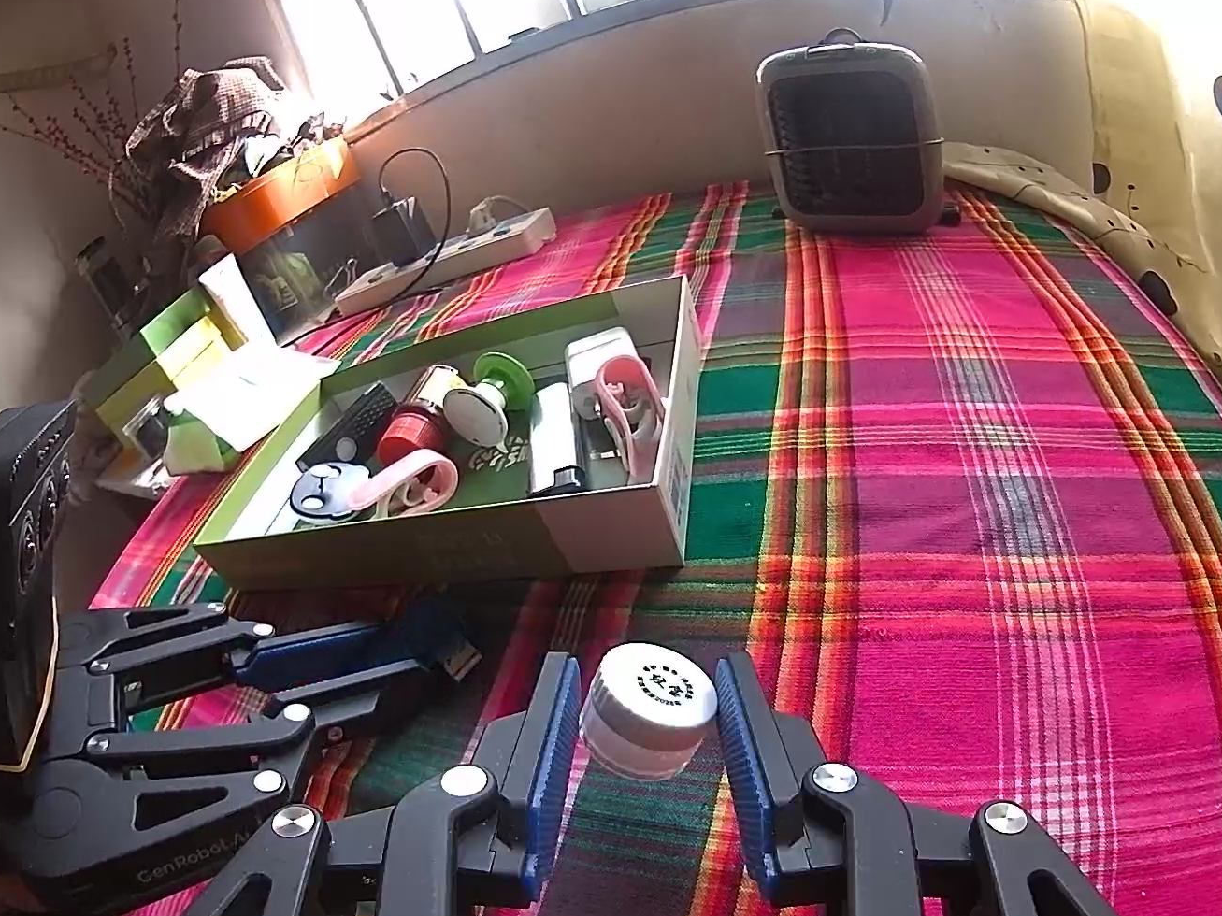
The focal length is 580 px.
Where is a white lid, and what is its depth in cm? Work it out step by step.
Location: (653, 701)
Edges: (590, 685), (701, 738)
Size in the image = sqrt((701 - 590)^2 + (738 - 685)^2) = 123 px
Actual size: about 2.5 cm
Distance from the camera = focal length * actual size / size in the image = 580 * 2.5 / 123 = 11.8 cm
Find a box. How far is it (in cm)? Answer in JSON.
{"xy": [481, 536], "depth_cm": 18.2}
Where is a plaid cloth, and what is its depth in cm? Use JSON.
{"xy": [990, 533], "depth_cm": 15.5}
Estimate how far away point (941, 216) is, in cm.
32.0
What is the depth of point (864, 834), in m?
0.065
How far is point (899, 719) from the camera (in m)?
0.128
